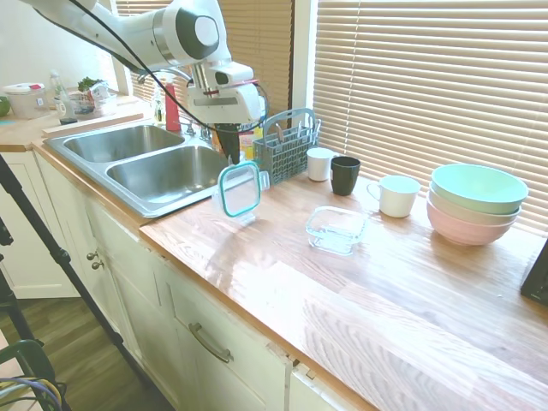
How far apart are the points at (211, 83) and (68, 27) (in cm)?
25.1
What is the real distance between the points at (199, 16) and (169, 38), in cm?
6.2
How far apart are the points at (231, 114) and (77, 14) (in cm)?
32.8
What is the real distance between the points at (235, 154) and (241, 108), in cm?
12.6
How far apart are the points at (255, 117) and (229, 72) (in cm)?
9.7
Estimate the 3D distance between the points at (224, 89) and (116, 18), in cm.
21.2
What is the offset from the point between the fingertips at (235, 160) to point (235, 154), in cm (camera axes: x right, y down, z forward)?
0.2, -1.1, -2.0
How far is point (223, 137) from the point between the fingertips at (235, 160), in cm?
6.1
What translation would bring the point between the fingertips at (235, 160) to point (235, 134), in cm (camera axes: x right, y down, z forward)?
0.7, -5.4, -3.9
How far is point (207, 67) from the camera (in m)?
0.651
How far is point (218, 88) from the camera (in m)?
0.668
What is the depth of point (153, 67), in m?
0.611
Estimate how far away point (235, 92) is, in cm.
64.8
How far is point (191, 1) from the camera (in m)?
0.575
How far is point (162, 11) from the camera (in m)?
0.551
